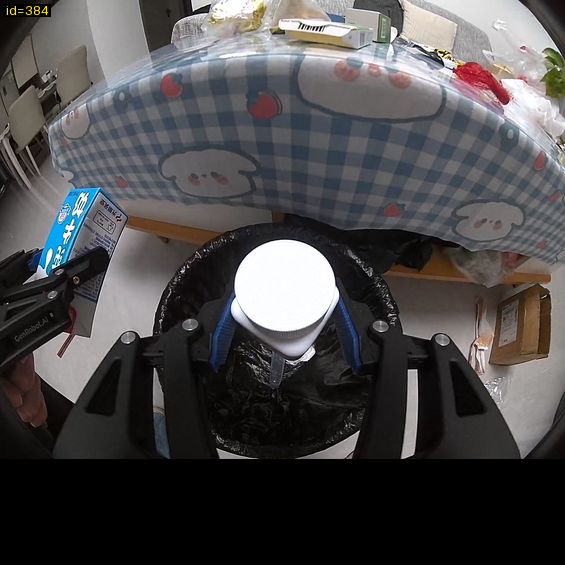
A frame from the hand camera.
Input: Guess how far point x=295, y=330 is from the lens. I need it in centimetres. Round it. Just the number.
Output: 7
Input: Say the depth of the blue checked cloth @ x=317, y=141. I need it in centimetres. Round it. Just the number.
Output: 16
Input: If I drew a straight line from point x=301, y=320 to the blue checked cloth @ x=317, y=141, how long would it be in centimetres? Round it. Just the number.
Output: 13
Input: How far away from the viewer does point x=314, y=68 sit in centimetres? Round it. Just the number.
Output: 11
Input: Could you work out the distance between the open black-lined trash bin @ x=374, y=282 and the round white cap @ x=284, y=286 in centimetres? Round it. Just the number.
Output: 19
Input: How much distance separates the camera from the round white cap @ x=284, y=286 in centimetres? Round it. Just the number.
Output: 8
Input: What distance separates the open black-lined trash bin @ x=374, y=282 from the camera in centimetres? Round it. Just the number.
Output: 23
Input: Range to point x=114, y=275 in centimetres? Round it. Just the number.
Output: 51
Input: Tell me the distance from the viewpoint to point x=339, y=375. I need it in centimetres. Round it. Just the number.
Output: 26
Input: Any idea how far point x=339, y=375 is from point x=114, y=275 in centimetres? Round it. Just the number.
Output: 67
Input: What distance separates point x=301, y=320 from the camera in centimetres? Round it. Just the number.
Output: 7
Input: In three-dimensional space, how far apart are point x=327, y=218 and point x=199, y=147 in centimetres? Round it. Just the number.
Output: 15
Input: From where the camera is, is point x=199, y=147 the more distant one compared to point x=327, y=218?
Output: No.
